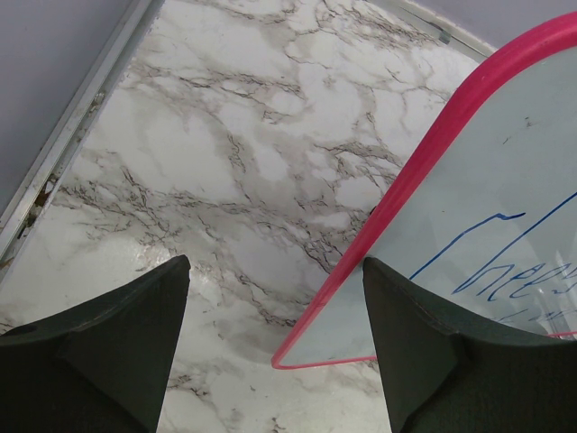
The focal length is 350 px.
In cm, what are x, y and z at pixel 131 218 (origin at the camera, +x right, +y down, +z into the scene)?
(-14.2, -0.2, 31.3)

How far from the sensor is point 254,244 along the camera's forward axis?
33.8cm

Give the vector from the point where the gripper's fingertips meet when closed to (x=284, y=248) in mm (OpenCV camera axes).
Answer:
(0, 8, 196)

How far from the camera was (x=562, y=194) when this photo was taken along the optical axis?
0.127 metres

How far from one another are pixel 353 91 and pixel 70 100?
0.973 ft

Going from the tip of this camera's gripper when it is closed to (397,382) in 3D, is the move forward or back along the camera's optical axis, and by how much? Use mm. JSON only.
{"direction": "back", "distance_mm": 47}

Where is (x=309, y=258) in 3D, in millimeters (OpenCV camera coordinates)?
(18, 37, 351)

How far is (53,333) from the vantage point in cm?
7.1

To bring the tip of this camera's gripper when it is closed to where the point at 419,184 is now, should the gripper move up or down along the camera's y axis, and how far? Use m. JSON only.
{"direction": "up", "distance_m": 0.030}

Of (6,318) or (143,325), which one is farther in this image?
(6,318)

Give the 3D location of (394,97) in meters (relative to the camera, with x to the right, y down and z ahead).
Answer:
(0.123, -0.147, 0.420)

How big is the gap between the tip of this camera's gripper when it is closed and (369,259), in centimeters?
3.9

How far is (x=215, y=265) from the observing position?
32.4cm

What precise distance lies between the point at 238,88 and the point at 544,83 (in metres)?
0.320

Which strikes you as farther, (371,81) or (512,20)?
(512,20)

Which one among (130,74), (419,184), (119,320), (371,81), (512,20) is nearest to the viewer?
(119,320)

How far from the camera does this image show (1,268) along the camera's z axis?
289 millimetres

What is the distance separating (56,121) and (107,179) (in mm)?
88

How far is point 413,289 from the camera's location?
0.106m

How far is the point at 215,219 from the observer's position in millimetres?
333

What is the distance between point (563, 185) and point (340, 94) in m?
0.309

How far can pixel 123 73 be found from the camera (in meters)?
0.339

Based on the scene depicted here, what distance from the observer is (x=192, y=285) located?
316 mm

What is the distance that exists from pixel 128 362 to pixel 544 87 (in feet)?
0.421

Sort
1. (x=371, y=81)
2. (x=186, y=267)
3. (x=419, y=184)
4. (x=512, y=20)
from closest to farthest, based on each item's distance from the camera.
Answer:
(x=419, y=184), (x=186, y=267), (x=371, y=81), (x=512, y=20)

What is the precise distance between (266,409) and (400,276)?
25.1 centimetres

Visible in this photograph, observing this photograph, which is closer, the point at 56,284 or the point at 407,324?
the point at 407,324
